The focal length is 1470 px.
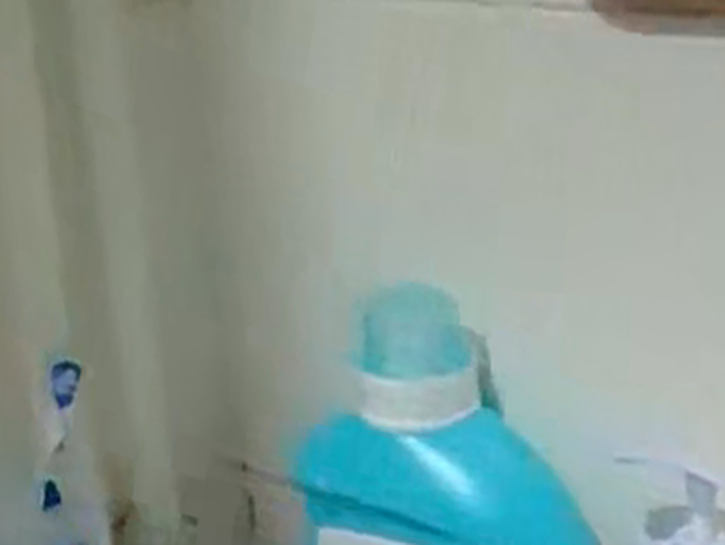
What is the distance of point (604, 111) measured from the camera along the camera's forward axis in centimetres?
73.8

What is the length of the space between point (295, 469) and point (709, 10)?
315 mm

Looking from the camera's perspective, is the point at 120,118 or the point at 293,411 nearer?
the point at 293,411

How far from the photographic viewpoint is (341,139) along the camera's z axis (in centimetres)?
88.4

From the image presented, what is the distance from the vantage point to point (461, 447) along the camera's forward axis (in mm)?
720

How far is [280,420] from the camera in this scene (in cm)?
77.8

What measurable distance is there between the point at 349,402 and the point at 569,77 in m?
0.191

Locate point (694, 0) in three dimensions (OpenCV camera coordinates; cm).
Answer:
(13.3, -10.9, 61.4)

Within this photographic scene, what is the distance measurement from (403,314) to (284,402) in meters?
0.094

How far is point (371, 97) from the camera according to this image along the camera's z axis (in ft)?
2.722

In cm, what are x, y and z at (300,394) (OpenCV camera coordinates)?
(-3.2, 6.4, 76.5)

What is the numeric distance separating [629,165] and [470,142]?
0.310 ft

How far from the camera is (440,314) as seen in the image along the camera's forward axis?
0.716 m

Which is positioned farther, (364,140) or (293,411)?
(364,140)

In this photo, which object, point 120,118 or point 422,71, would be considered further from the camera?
point 120,118

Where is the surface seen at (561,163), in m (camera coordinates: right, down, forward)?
(0.107, -0.058, 0.805)

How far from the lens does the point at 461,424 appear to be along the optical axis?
720 millimetres

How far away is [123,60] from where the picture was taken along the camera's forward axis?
0.885 metres

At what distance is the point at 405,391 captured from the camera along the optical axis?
2.356 feet

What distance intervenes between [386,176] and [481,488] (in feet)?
0.794

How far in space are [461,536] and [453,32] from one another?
246mm
